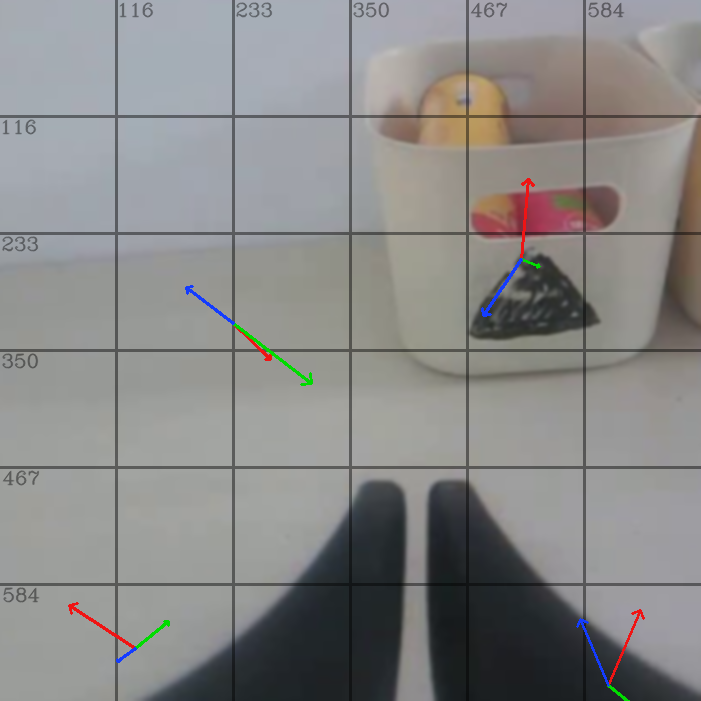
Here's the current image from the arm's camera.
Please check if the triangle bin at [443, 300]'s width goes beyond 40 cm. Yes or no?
No
